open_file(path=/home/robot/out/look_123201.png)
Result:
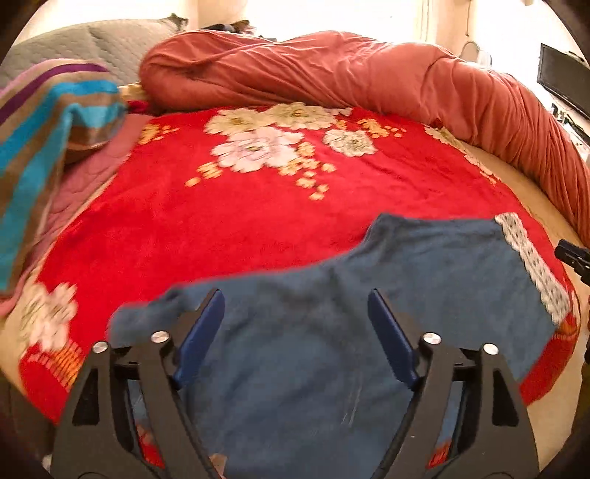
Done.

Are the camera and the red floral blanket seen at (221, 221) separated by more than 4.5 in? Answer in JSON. {"result": true}
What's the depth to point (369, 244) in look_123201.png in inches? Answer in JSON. {"result_in": 8}
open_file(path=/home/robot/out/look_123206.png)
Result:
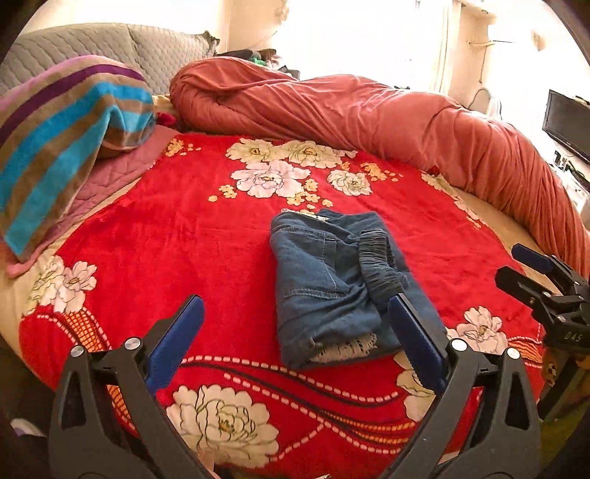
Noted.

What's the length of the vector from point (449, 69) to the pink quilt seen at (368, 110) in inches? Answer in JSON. {"result_in": 109}
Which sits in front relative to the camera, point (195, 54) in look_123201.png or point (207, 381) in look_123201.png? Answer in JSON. {"result": "point (207, 381) in look_123201.png"}
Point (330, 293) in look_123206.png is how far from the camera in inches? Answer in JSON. {"result_in": 8}
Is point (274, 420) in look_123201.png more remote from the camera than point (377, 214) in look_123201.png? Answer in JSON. {"result": false}
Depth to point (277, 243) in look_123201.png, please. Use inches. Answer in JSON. {"result_in": 9}
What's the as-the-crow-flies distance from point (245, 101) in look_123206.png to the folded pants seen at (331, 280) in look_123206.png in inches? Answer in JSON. {"result_in": 27}
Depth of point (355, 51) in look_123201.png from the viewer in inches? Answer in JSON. {"result_in": 21}
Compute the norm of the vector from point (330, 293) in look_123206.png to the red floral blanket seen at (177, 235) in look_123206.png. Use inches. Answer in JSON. {"result_in": 9}
